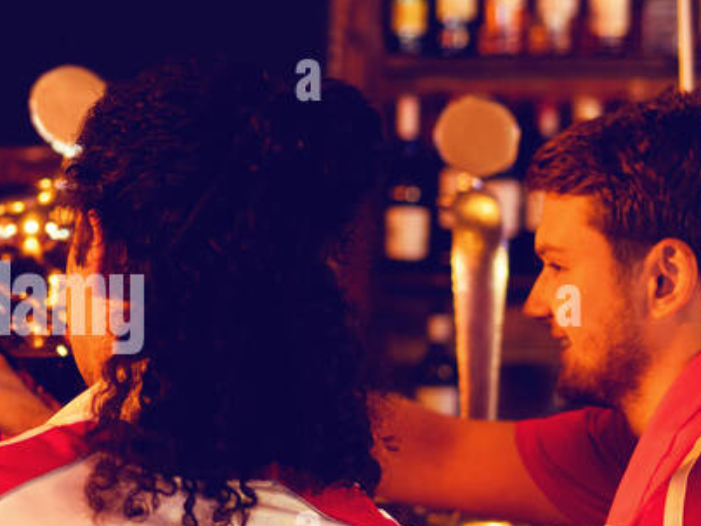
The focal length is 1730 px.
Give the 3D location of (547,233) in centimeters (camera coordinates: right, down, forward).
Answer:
(18, -3, 165)

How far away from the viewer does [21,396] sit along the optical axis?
1.74 m

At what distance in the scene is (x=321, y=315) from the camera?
1.19m

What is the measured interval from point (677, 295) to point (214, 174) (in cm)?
57

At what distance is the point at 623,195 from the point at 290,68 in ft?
8.50

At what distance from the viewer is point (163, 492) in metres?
1.15

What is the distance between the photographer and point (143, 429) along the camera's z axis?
3.78 feet

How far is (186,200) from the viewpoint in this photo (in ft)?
3.78

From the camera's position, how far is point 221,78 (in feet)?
3.85

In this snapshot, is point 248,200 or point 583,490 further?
point 583,490

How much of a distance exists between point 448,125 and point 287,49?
70.8 inches

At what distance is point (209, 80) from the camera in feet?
3.85

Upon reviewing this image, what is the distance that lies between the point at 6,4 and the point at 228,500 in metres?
3.02

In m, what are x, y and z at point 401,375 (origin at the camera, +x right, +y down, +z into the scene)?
(0.12, 0.27, 4.25)

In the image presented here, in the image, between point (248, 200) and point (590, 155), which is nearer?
point (248, 200)

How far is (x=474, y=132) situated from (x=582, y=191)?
0.73 meters

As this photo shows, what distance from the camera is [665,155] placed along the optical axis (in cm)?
158

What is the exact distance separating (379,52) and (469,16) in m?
0.23

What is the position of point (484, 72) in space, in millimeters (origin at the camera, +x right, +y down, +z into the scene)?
(307, -446, 4244)

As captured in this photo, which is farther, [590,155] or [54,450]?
[590,155]

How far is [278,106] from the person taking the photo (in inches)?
46.5
